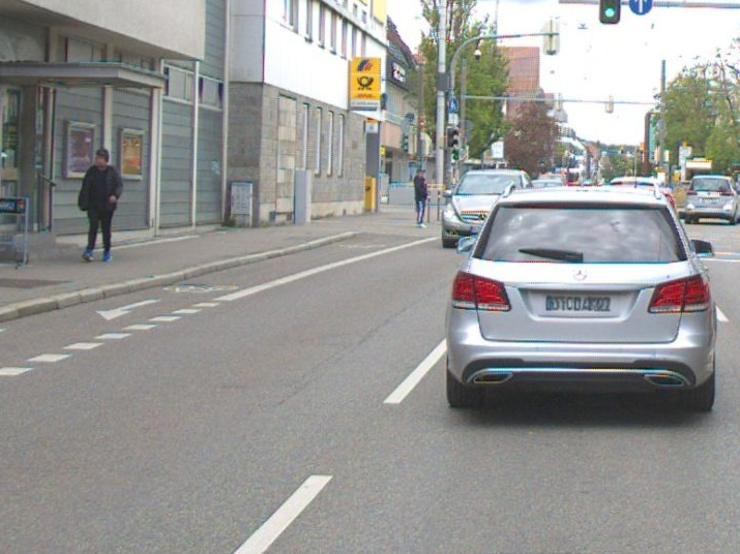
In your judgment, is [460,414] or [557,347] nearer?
[557,347]

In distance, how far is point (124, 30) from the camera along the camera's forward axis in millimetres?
30357

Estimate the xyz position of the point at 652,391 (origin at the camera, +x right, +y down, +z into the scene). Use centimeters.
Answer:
(173, 68, 1018)

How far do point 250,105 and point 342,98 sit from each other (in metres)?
12.6

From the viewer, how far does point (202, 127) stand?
131 feet

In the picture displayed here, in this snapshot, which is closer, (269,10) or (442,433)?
(442,433)

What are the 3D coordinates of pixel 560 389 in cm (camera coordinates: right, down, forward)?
(115, 65, 1019)

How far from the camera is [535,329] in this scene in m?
10.2

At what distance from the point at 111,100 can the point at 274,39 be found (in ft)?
37.8

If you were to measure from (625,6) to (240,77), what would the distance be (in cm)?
1033

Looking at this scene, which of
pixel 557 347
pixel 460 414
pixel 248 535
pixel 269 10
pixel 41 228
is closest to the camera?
pixel 248 535

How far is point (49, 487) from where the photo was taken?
28.6 ft

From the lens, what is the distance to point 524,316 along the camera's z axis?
33.6ft

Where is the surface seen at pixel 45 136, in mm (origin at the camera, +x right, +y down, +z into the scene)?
(-5442, -2292, 29434)

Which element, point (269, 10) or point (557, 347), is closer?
point (557, 347)

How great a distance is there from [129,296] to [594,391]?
42.9 ft

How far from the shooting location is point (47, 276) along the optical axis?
24282 millimetres

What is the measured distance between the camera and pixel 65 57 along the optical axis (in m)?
30.4

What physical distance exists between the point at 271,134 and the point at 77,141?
40.5 feet

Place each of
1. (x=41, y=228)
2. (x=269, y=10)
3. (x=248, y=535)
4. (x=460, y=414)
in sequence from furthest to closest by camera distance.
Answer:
(x=269, y=10)
(x=41, y=228)
(x=460, y=414)
(x=248, y=535)

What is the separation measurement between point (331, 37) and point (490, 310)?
43.6 meters

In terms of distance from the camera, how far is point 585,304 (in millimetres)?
10188

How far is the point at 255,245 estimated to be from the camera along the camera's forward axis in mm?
35915
